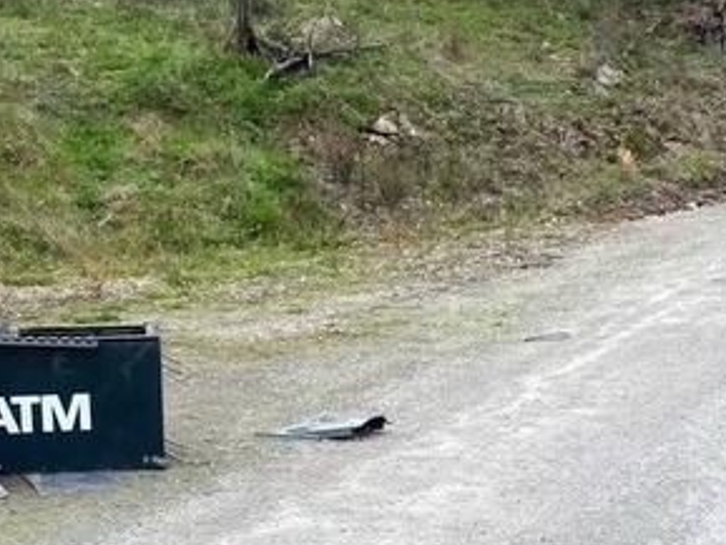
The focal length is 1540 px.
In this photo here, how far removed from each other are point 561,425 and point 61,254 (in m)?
5.92

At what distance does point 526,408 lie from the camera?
861 cm

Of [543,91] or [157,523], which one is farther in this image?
[543,91]

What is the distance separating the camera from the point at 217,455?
7.94 metres

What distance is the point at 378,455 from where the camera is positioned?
782 centimetres

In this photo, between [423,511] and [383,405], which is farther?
[383,405]

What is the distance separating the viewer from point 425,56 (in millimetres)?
17792

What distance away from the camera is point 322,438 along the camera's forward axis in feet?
26.8

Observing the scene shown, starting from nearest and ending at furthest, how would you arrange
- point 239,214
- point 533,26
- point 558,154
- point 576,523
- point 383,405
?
1. point 576,523
2. point 383,405
3. point 239,214
4. point 558,154
5. point 533,26

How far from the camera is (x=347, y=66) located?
16.8 meters

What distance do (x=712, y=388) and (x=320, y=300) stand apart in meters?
3.72

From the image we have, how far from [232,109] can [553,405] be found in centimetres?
765

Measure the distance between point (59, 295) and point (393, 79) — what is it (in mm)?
6142

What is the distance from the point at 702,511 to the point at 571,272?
5.74 m

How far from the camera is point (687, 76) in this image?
19.7m

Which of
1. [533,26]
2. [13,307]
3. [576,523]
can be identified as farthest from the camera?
[533,26]

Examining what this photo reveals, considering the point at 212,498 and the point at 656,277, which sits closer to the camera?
the point at 212,498

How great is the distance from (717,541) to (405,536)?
1.33 meters

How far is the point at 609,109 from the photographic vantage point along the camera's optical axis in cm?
1777

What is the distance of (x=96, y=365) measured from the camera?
24.6 feet

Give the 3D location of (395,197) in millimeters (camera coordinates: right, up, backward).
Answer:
(319, 728, -14937)

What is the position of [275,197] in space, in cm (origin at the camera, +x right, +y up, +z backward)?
(-80, 69, -1431)

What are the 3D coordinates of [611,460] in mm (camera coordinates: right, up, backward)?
(1234, -938, -7589)
